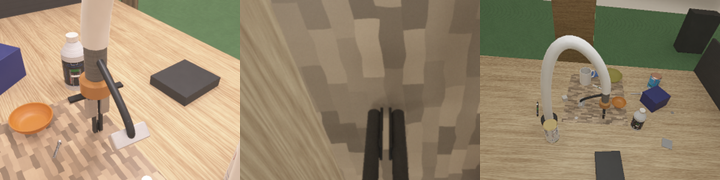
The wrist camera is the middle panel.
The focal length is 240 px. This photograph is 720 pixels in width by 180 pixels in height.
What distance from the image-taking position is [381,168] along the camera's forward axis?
0.209 meters

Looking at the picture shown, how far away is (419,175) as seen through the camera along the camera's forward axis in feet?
0.699

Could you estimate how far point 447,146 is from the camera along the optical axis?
0.178m

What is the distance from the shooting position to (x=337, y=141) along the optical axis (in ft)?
0.600

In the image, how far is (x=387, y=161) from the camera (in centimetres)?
20.0

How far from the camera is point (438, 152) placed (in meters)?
0.185

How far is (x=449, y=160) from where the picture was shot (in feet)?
0.630

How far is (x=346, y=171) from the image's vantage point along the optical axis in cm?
21.6

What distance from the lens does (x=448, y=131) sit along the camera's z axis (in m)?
0.164
